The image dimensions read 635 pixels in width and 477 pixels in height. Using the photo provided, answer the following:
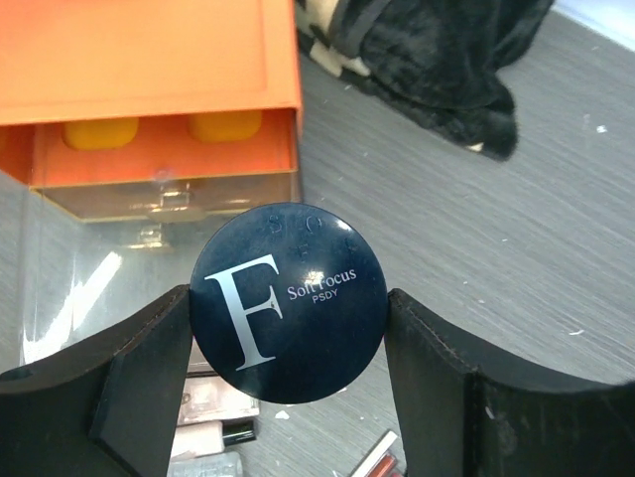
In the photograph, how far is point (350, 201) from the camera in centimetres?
41.3

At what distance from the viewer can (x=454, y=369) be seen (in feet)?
0.267

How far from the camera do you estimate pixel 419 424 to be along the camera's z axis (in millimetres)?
104

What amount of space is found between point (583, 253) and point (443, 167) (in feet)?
0.507

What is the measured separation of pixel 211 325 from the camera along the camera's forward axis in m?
0.131

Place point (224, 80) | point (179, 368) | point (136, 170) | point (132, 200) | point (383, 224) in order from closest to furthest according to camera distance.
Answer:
point (179, 368) < point (224, 80) < point (136, 170) < point (132, 200) < point (383, 224)

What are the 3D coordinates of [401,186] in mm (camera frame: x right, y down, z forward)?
(80, -50, 420)

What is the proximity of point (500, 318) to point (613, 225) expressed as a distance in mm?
151

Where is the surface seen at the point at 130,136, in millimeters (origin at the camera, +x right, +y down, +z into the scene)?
(-113, -61, 254)

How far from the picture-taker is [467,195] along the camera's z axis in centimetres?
42.2

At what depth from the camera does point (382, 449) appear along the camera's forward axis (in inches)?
14.00

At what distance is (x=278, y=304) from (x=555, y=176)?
40.2 cm

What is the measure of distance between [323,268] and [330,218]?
0.053 feet

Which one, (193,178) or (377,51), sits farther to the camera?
(377,51)

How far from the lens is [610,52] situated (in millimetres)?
475

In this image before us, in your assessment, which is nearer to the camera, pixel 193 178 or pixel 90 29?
pixel 90 29

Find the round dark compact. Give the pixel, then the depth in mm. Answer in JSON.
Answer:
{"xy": [289, 300], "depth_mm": 127}

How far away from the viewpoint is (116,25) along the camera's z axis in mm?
196
